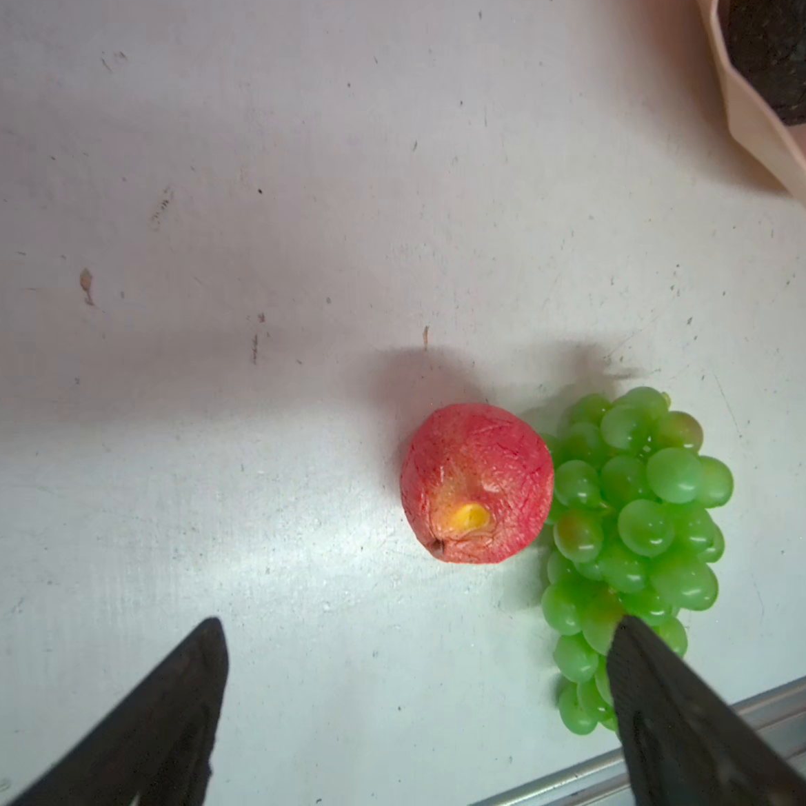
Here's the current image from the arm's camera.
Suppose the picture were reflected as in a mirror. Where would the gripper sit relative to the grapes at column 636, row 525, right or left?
right
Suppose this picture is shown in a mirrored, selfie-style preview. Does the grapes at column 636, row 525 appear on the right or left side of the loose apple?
left
